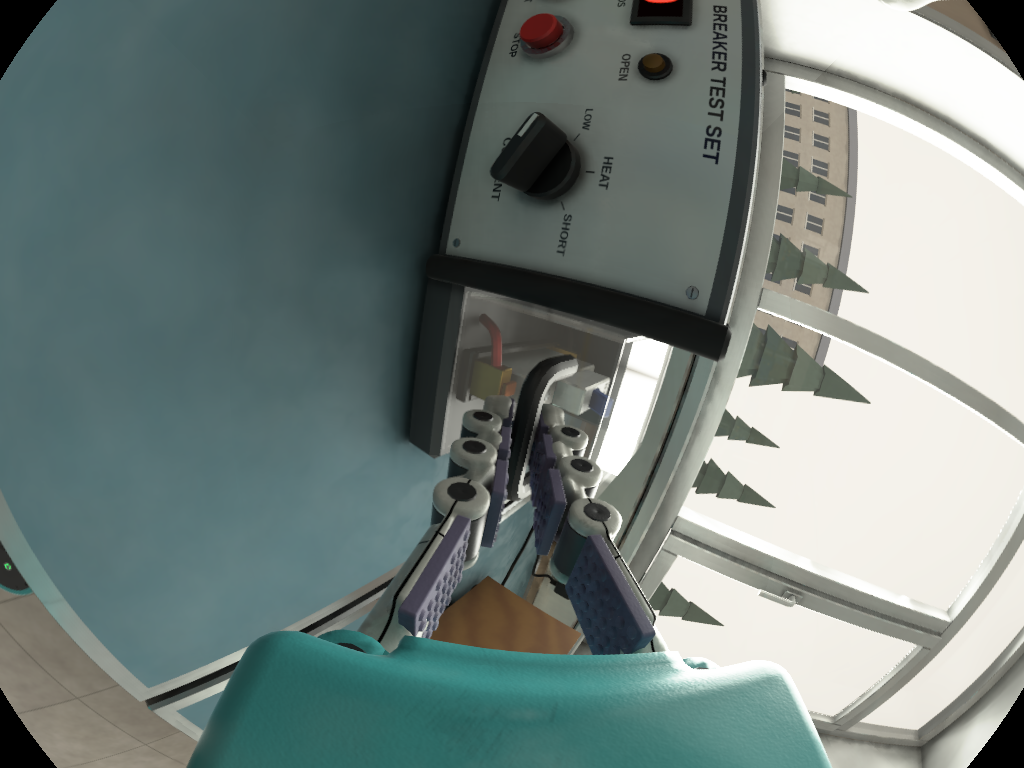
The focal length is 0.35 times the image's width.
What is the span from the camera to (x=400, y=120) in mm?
142

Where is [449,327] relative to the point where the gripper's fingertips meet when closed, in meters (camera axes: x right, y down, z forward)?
(-0.038, -0.055, 0.048)

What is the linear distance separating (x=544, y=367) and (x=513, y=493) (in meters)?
0.057

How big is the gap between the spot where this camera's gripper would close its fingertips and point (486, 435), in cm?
2.7

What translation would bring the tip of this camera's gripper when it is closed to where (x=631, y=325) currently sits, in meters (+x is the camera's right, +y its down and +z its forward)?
(0.042, -0.046, -0.017)

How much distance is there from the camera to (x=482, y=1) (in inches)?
5.20

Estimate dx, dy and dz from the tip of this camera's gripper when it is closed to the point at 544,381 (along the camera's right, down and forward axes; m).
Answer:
(0.009, -0.025, -0.011)

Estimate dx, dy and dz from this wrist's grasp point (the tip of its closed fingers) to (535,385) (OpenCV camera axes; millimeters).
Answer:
(5, -23, -12)

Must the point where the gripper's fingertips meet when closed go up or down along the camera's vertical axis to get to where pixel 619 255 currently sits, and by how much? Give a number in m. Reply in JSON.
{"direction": "up", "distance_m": 0.076}

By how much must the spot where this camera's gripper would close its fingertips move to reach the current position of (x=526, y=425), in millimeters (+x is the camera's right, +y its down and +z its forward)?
(2, -7, -8)

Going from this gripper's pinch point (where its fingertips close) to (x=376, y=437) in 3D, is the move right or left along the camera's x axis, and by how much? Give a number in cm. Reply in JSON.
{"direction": "left", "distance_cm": 8.8}

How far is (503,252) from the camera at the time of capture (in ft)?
0.544

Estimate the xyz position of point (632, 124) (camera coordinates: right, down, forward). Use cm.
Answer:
(5.1, -11.0, 11.8)

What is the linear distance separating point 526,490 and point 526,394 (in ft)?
0.169

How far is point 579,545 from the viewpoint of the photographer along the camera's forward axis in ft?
0.285

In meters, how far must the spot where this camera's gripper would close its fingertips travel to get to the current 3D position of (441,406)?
0.080

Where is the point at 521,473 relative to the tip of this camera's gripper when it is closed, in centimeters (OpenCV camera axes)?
(0.0, 1.4, 0.0)

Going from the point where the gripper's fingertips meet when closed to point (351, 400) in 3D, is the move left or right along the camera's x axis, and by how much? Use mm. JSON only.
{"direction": "left", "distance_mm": 93}

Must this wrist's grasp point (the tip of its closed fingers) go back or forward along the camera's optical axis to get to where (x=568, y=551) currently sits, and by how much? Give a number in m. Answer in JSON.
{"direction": "back", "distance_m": 0.058}
